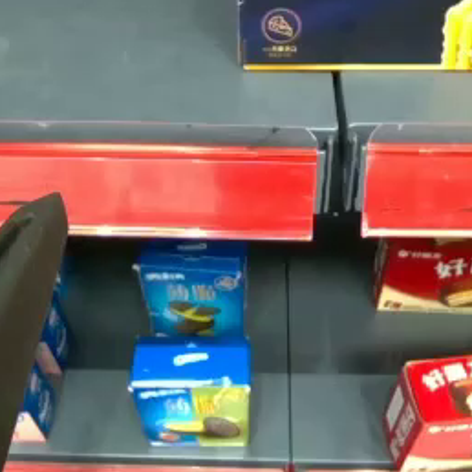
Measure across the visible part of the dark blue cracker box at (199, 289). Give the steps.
True span ~ 9.3 cm
Opposite edges: (143, 289), (244, 289)
Apparent span = 244 - 143 = 101 px
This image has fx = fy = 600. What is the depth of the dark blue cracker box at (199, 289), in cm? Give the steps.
Distance from the camera = focal length * true span / apparent span = 600 * 9.3 / 101 = 55.2 cm
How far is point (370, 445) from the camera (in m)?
0.564
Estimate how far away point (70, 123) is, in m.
0.255
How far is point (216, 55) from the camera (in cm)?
28.5
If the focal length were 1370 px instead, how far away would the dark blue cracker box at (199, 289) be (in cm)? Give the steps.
Distance from the camera = focal length * true span / apparent span = 1370 * 9.3 / 101 = 126.1 cm
